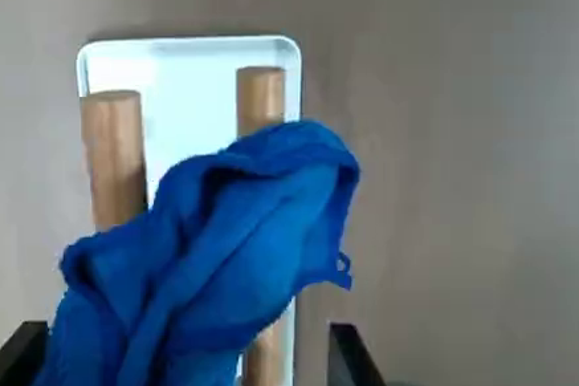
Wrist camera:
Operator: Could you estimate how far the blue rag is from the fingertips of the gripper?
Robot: 4.0 centimeters
